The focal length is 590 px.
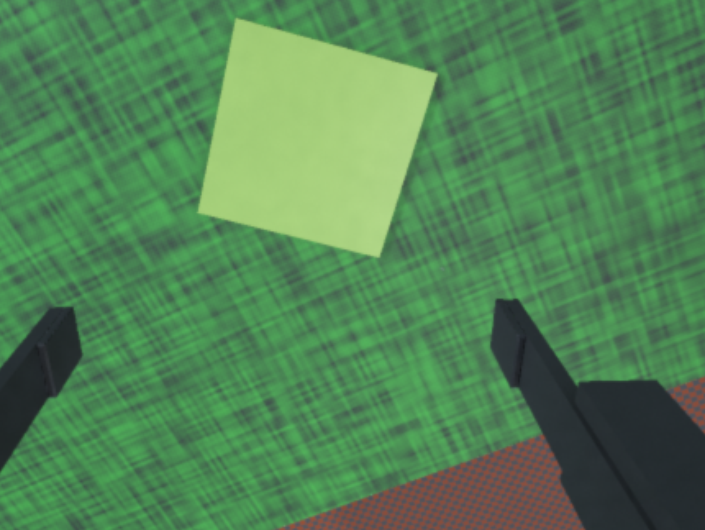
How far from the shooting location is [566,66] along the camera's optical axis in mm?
307

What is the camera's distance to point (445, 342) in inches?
14.55

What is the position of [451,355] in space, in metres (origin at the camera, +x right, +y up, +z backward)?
(0.061, -0.056, -0.374)

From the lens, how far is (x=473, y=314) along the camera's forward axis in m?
0.363

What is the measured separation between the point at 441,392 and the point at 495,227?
4.52 inches

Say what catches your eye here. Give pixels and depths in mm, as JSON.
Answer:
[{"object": "tile", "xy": [312, 138], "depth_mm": 314}]

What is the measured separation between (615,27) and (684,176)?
93mm

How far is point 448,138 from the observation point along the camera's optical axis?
1.048 ft

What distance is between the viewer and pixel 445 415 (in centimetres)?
39.2

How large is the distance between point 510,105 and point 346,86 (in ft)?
0.289

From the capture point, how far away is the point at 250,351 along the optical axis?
368mm

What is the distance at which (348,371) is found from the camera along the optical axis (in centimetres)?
37.6

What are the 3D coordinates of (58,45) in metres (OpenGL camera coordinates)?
(-0.152, 0.114, -0.293)

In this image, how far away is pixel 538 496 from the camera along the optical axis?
1.315 m

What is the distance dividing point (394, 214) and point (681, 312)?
0.186m
